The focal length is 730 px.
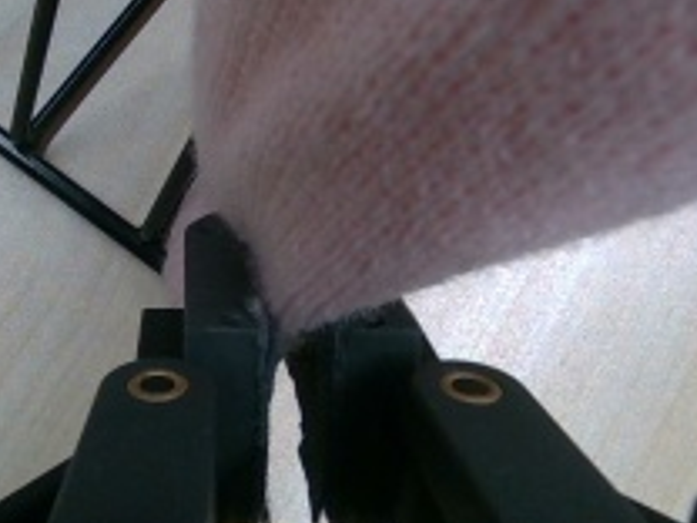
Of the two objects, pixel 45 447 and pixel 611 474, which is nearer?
pixel 45 447

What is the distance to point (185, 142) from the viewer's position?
14.8cm

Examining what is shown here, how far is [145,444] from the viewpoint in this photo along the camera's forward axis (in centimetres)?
6.2

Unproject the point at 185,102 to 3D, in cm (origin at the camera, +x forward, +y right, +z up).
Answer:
(14.9, -3.4, 3.4)

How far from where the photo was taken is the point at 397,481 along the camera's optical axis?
0.083 metres

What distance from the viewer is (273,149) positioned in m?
0.080

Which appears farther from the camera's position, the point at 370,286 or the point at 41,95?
the point at 41,95

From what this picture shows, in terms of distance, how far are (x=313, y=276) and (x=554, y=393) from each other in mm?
98

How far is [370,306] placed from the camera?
3.07 inches

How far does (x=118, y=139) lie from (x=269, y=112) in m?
0.076

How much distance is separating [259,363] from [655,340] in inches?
4.63

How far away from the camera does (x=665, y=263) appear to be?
0.569 ft

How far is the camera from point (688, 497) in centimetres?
17.0

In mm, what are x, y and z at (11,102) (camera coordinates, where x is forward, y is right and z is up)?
(139, -69, 33)

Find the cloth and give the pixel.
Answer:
(551, 58)

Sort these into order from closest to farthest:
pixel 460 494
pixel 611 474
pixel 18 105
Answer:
pixel 460 494 → pixel 18 105 → pixel 611 474

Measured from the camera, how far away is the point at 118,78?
0.478 feet
